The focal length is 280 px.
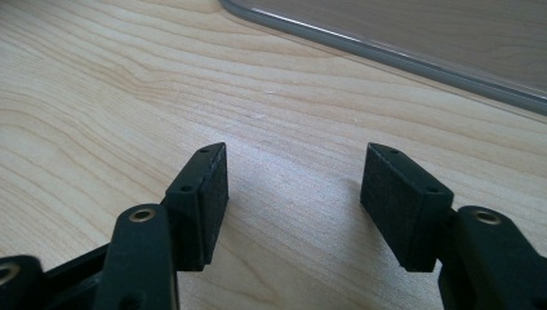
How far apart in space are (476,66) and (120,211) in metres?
0.173

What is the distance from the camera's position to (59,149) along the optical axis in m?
0.124

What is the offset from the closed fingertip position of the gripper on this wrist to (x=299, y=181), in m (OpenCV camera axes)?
(0.002, 0.002, -0.001)

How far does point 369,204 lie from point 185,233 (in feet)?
0.205

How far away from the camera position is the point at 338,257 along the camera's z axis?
0.096m

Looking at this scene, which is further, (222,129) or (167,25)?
(167,25)

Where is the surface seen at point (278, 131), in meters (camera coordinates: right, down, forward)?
(0.003, -0.011, 0.124)

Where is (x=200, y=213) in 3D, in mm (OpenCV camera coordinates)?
(-17, 14, 68)

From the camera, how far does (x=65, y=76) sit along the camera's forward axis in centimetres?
14.7

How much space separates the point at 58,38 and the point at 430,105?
0.675 feet

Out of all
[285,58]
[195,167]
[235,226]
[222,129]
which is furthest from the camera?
[285,58]

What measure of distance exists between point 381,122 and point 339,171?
3.2 centimetres

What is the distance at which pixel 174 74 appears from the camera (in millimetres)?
144

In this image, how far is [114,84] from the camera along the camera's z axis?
142 mm

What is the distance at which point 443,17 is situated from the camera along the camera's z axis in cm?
15.4

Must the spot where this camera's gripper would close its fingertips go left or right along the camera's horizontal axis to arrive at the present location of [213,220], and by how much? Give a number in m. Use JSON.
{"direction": "left", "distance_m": 0.025}

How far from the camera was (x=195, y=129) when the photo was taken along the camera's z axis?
0.414 feet

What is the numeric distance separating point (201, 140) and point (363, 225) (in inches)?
2.94

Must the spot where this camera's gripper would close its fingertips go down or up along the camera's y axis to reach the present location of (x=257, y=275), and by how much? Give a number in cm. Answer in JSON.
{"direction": "down", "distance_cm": 3.2}

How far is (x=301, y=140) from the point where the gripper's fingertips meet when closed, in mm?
17

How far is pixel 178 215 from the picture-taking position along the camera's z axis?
0.067 metres

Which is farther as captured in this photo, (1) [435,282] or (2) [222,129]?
(2) [222,129]

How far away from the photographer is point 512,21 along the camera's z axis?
0.493 feet

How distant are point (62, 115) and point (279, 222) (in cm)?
11.7

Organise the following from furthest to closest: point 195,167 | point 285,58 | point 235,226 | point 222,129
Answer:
point 285,58 → point 222,129 → point 235,226 → point 195,167

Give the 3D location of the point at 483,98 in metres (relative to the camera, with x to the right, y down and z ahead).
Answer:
(0.097, -0.026, 0.127)

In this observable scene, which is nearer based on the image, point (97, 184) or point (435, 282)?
point (435, 282)
